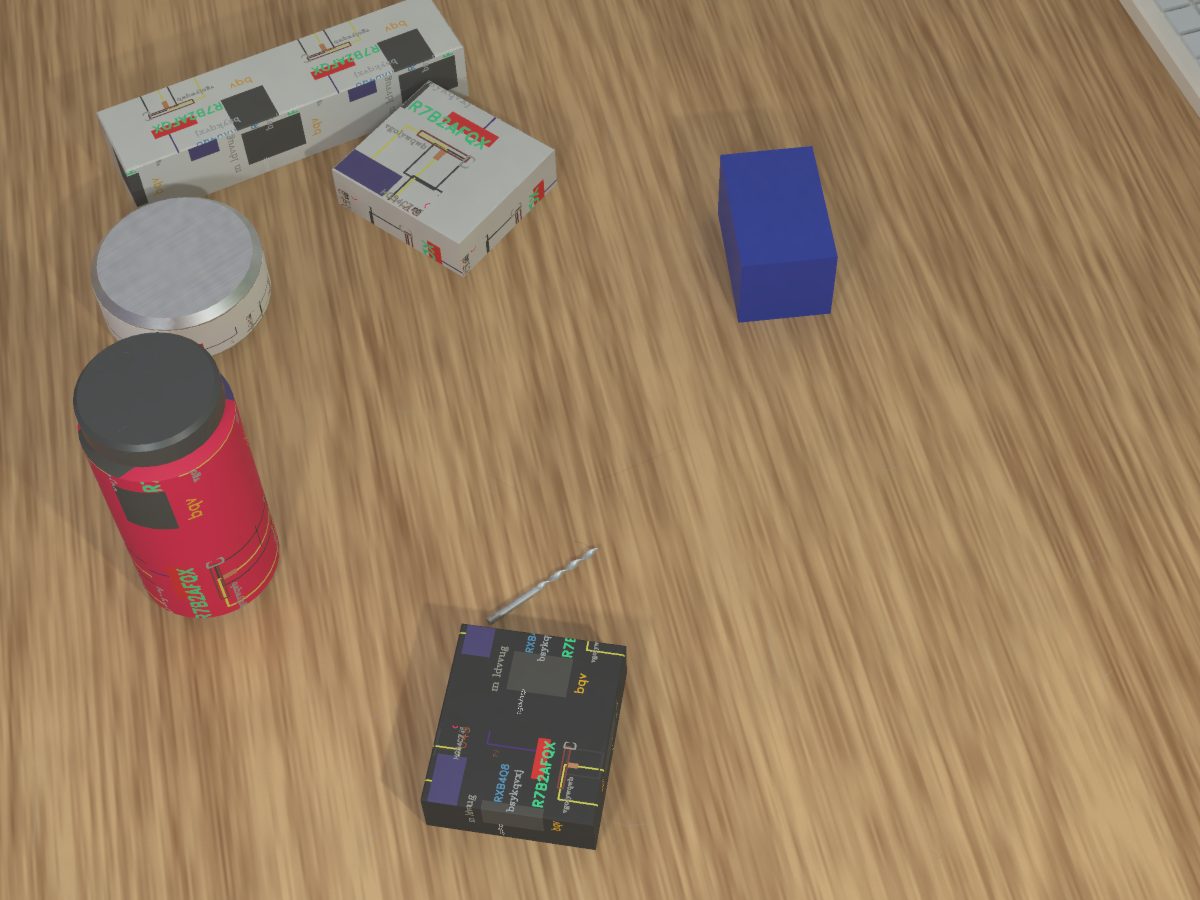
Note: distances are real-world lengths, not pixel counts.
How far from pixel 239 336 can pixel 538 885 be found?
1.057 ft

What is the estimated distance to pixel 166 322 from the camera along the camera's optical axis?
0.923 meters

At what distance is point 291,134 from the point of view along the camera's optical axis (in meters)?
1.007

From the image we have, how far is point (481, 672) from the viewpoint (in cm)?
82.0

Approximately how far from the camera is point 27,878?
0.802 metres

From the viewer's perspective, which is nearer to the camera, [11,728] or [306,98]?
[11,728]

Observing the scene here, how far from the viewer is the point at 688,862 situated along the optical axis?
79.9cm

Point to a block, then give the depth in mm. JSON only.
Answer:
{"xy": [776, 234], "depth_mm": 931}

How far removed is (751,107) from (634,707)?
36.6 cm

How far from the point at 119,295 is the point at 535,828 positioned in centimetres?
34.1

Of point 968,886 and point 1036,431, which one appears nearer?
point 968,886

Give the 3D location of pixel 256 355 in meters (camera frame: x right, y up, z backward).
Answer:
(-0.171, 0.047, -0.952)

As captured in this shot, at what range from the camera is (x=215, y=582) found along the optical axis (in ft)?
2.757

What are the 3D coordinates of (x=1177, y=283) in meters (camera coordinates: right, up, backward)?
(0.292, 0.084, -0.965)

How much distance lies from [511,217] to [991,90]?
0.905 ft

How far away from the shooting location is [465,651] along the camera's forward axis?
826 millimetres

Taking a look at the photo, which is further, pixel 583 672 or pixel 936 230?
pixel 936 230

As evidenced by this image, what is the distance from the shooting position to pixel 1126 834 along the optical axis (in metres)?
0.802
